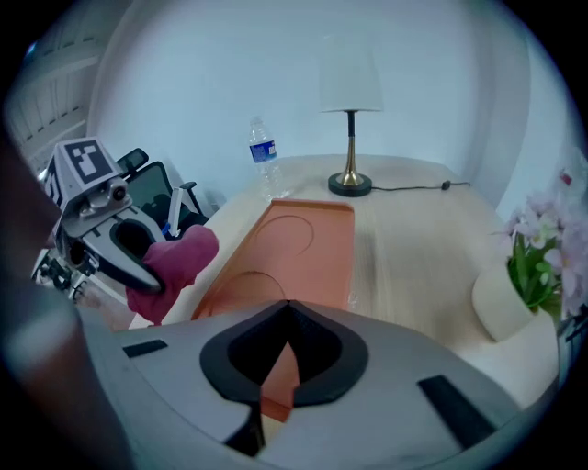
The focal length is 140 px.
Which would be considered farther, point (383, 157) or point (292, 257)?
point (383, 157)

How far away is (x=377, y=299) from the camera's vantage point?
0.546 ft

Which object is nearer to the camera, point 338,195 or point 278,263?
point 278,263

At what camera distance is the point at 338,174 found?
415 mm

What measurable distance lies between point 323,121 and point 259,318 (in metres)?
0.830

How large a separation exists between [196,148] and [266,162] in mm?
1022

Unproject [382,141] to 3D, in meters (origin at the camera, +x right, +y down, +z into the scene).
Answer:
(0.472, -0.472, 0.563)

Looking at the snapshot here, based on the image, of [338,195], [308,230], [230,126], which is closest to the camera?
[308,230]

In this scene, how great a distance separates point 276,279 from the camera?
142 mm

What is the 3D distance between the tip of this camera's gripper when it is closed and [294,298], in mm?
22

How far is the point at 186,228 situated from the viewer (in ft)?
3.178

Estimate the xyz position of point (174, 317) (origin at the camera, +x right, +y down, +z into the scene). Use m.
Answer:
(-0.210, 0.151, 0.179)

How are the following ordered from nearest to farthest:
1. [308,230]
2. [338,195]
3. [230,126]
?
1. [308,230]
2. [338,195]
3. [230,126]

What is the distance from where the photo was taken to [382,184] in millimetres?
385

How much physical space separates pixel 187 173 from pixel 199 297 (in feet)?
4.441

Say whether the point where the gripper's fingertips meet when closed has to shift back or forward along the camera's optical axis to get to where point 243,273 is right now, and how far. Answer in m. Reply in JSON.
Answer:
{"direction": "forward", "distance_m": 0.048}

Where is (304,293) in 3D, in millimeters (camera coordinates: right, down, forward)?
(12, 58, 126)

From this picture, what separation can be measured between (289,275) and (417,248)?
0.248m

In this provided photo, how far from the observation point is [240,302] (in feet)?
0.452

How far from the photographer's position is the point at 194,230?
0.149 metres

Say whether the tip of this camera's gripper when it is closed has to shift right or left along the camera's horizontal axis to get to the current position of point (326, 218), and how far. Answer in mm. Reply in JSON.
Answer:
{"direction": "right", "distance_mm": 58}

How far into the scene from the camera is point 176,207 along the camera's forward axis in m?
0.875

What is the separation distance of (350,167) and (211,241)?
1.237 feet

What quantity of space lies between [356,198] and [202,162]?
1185 millimetres

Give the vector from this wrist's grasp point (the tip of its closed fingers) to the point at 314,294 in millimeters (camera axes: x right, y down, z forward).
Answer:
(29, 5, 17)

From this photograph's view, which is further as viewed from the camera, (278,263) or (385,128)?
(385,128)

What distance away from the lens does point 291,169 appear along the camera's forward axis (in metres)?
0.583
